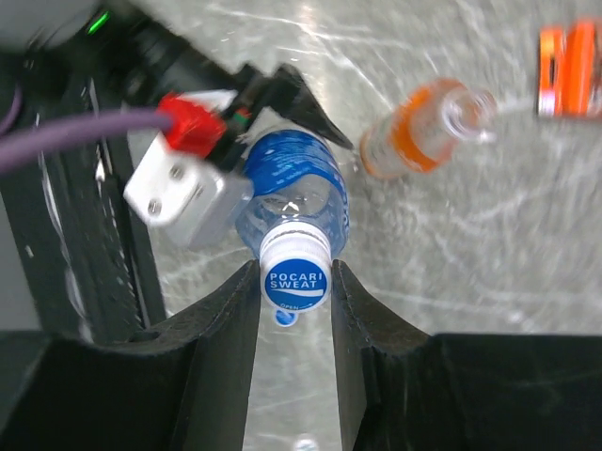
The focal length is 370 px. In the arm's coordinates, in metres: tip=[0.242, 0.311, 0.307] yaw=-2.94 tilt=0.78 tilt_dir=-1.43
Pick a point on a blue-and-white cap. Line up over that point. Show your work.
Blue-and-white cap: pixel (295, 260)
Spot straight below the gripper: (294, 269)
Gap right in the image ~ 0.000 m
Gap up in the image ~ 0.006 m
Image right, in the arm's axes = (cos(yaw), sin(yaw)) = (cos(-2.94), sin(-2.94)) = (-0.980, -0.200)
Image up, in the arm's axes = (-sin(yaw), cos(yaw)) = (0.200, -0.980)
Move = gap right * image right + gap up * image up = 0.000 * (-0.980, -0.200) + 0.006 * (0.200, -0.980) = (0.001, -0.006) m
Goal = tip + move = (0.242, 0.311) + (0.001, -0.006) = (0.243, 0.305) m
Length of the move = sqrt(0.001**2 + (-0.006)**2) = 0.006 m
Already lined up (within 0.02 m)? 0.006 < 0.02, so yes
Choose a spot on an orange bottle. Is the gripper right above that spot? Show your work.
Orange bottle: pixel (444, 115)
Spot straight below the gripper: (294, 269)
Gap right in the image ~ 0.096 m
Gap up in the image ~ 0.078 m
Image right, in the arm's axes = (cos(yaw), sin(yaw)) = (cos(-2.94), sin(-2.94)) = (-0.980, -0.200)
Image up, in the arm's axes = (-sin(yaw), cos(yaw)) = (0.200, -0.980)
Move = gap right * image right + gap up * image up = 0.096 * (-0.980, -0.200) + 0.078 * (0.200, -0.980) = (-0.078, -0.096) m
Goal = tip + move = (0.242, 0.311) + (-0.078, -0.096) = (0.164, 0.215) m
Length of the move = sqrt((-0.078)**2 + (-0.096)**2) = 0.124 m
Lined up (within 0.02 m)? 0.124 >= 0.02, so no
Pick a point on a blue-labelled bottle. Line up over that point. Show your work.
Blue-labelled bottle: pixel (293, 225)
Spot straight below the gripper: (294, 269)
Gap right in the image ~ -0.001 m
Gap up in the image ~ 0.017 m
Image right, in the arm's axes = (cos(yaw), sin(yaw)) = (cos(-2.94), sin(-2.94)) = (-0.980, -0.200)
Image up, in the arm's axes = (-sin(yaw), cos(yaw)) = (0.200, -0.980)
Move = gap right * image right + gap up * image up = -0.001 * (-0.980, -0.200) + 0.017 * (0.200, -0.980) = (0.004, -0.016) m
Goal = tip + move = (0.242, 0.311) + (0.004, -0.016) = (0.246, 0.295) m
Length of the move = sqrt(0.004**2 + (-0.016)**2) = 0.016 m
Already lined up (within 0.02 m)? 0.016 < 0.02, so yes
